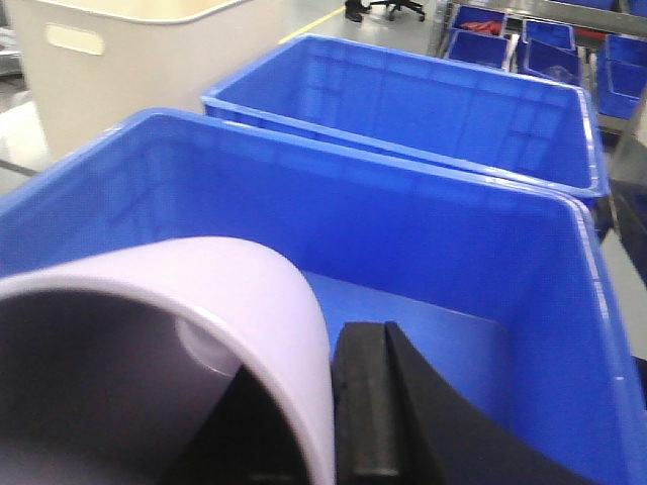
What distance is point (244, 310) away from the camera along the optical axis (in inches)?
3.61

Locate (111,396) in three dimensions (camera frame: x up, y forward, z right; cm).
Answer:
(-5.0, 15.0, -6.1)

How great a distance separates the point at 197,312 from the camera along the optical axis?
0.265 feet

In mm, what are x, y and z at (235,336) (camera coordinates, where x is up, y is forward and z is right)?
(-17, 80, -13)

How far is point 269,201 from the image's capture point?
1.717 feet

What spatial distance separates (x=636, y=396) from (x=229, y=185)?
15.43 inches

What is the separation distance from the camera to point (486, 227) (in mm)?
470

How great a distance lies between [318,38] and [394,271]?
42.6 cm

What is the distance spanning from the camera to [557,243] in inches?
17.06

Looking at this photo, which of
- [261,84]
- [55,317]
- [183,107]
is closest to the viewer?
[55,317]

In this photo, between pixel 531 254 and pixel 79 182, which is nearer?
pixel 79 182

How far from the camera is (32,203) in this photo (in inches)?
14.83

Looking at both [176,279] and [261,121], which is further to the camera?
[261,121]

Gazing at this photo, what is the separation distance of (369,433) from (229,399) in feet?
0.119

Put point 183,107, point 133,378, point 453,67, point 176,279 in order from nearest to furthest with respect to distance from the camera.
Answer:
point 176,279 → point 133,378 → point 183,107 → point 453,67

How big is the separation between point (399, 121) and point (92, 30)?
45.2 centimetres

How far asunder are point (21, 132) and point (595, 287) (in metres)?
0.809

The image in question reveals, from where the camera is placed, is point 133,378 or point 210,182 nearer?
point 133,378

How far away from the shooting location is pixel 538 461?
0.073 metres

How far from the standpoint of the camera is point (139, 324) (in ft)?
0.538

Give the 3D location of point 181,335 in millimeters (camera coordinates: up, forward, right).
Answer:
(-39, 182, -50)

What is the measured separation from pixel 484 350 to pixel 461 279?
0.072m

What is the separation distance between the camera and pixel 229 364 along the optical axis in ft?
0.599
